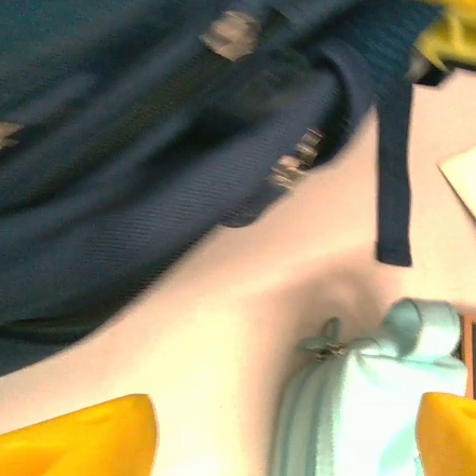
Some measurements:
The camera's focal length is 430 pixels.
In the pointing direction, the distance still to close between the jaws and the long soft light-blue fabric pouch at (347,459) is 6.1 cm.
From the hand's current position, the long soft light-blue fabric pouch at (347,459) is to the right.
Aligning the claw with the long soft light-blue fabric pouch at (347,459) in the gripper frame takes 2.8 cm right and 9.4 cm down.
